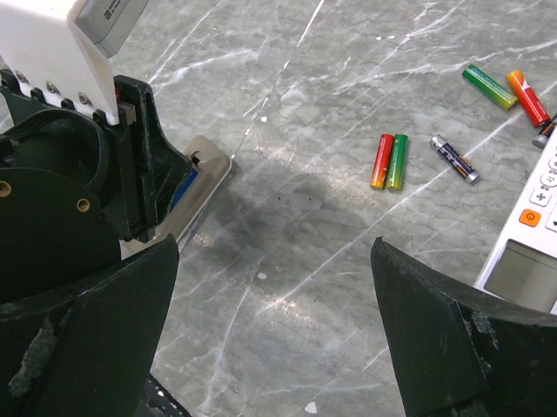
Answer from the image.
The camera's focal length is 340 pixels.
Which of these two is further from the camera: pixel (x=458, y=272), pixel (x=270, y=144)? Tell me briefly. Of pixel (x=458, y=272) and pixel (x=270, y=144), the more distant from the viewpoint is pixel (x=270, y=144).
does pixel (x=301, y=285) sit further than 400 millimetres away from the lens no
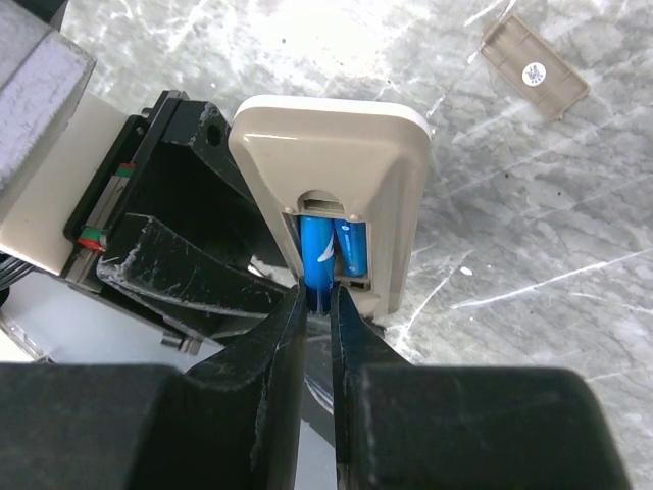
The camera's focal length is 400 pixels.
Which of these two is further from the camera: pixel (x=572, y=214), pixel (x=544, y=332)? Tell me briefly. Of pixel (x=572, y=214) and pixel (x=544, y=332), the more distant from the viewpoint is pixel (x=544, y=332).
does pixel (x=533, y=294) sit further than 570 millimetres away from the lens no
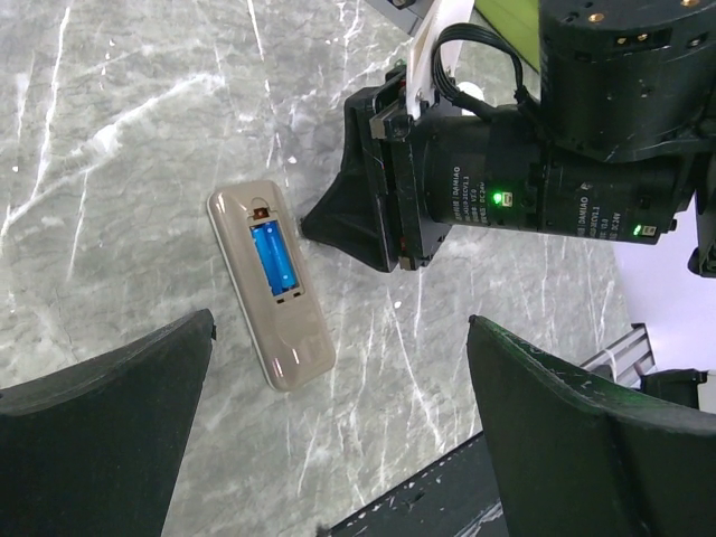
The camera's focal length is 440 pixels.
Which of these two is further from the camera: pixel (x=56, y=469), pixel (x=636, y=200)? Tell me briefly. Of pixel (x=56, y=469) and pixel (x=636, y=200), the more distant from the viewpoint is pixel (x=636, y=200).
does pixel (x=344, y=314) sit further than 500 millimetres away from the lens no
